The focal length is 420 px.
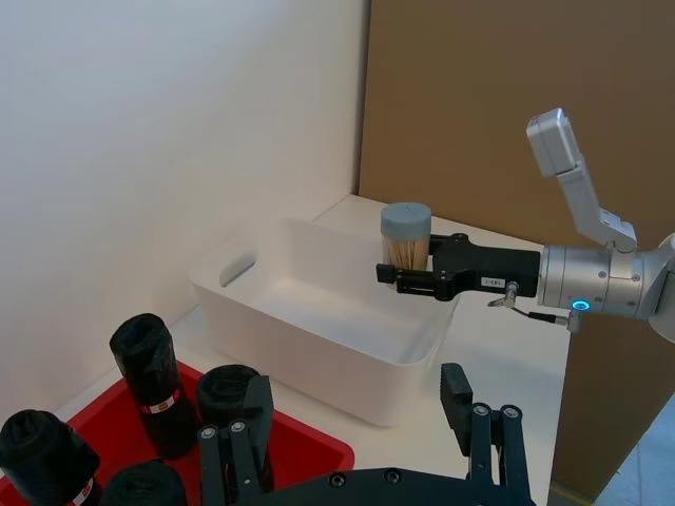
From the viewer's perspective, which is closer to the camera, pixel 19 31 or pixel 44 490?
pixel 44 490

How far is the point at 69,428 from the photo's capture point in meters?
0.285

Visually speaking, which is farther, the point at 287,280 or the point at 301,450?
the point at 287,280

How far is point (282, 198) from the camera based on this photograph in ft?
2.418

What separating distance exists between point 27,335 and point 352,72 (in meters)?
0.687

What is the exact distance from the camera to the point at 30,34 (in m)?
0.340

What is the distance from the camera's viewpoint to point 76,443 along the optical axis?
11.10 inches

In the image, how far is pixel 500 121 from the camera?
74.8cm

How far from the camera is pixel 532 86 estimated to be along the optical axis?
0.701 meters

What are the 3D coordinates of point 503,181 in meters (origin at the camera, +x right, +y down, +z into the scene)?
(0.313, -0.124, 0.790)

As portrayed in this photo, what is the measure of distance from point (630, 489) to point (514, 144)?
1031 millimetres

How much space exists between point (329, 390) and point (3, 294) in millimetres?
326

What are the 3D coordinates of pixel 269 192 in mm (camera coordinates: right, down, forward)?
(-117, -91, 697)

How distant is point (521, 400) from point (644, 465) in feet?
3.442

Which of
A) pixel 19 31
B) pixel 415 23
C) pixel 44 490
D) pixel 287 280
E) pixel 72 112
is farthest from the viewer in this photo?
pixel 415 23

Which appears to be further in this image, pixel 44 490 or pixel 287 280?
pixel 287 280

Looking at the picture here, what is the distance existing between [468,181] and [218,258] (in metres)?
0.521

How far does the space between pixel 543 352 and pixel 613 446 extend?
0.564 meters

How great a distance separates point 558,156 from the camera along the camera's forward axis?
32.5 centimetres

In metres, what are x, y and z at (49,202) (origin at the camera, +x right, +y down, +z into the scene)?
(-0.275, -0.042, 0.390)

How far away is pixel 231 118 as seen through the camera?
57.0 centimetres

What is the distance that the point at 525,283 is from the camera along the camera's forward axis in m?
0.375

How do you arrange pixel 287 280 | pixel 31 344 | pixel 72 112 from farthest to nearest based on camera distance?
pixel 287 280, pixel 31 344, pixel 72 112
